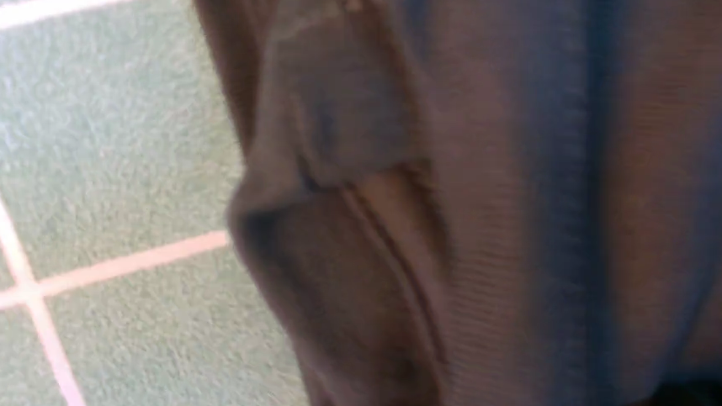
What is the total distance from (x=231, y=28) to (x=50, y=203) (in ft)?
0.12

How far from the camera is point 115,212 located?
120 mm

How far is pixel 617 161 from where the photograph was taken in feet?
0.32

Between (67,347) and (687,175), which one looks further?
(67,347)

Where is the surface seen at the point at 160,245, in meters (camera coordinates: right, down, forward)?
(-0.032, 0.007, 0.123)

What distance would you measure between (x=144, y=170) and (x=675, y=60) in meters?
0.08

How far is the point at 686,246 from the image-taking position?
0.10 meters

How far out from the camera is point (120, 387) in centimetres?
12.9

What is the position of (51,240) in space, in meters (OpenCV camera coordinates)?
(-0.047, 0.006, 0.120)

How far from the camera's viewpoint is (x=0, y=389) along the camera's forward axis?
0.12 m

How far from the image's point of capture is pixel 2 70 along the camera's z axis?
111mm

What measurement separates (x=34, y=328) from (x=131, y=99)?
0.04 m

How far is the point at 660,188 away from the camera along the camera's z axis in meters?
0.10

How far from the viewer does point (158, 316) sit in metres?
0.13

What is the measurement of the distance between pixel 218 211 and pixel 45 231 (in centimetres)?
2.6

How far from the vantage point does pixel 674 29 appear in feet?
0.31

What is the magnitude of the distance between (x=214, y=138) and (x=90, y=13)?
0.02 metres

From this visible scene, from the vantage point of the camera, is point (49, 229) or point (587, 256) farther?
point (49, 229)

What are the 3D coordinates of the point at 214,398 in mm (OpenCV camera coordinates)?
(-26, 34, 133)

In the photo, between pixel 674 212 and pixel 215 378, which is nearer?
pixel 674 212
